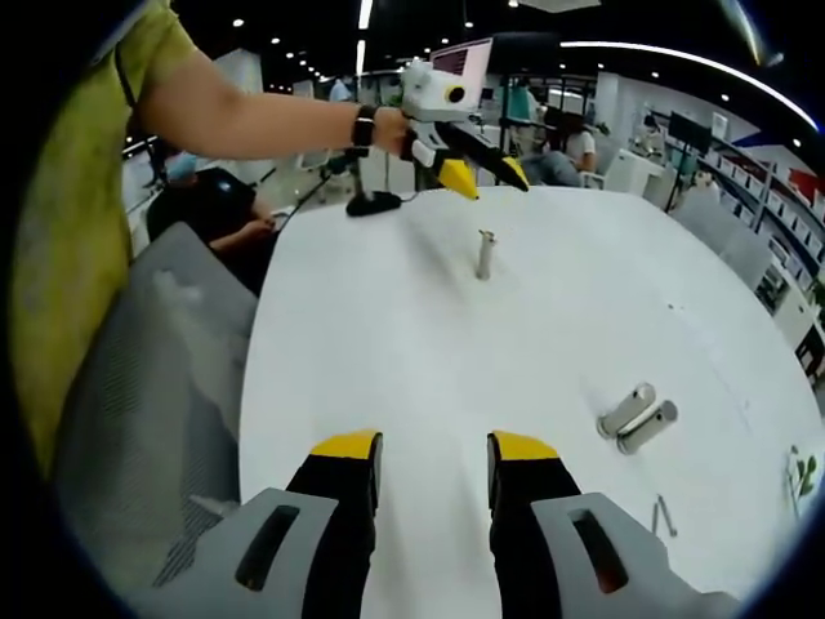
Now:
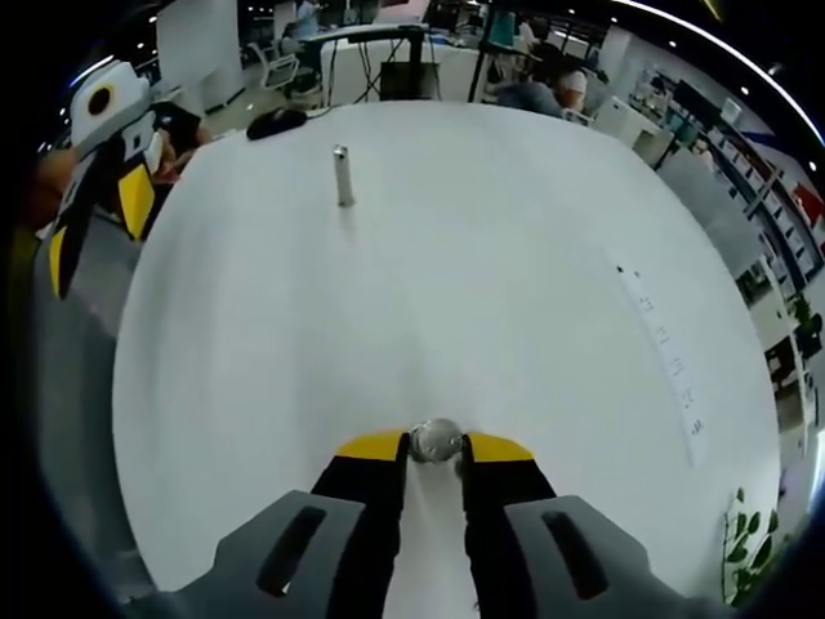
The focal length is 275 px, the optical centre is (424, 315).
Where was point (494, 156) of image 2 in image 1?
[565, 234]
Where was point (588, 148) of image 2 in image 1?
[621, 213]
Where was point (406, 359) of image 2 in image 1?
[569, 382]
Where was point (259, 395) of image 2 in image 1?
[466, 424]
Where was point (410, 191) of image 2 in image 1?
[523, 267]
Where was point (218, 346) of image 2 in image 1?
[408, 390]
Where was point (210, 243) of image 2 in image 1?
[359, 303]
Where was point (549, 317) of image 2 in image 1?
[639, 345]
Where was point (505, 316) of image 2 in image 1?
[615, 348]
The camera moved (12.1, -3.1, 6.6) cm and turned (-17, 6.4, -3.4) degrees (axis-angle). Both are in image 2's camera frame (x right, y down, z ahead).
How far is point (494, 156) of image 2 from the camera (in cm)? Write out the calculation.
In image 1: (565, 234)
Lens distortion: too large to triangulate
Estimated depth ≈ 34.1 cm
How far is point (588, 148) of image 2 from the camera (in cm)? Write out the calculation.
In image 1: (621, 213)
Lens distortion: too large to triangulate
Estimated depth ≈ 45.3 cm
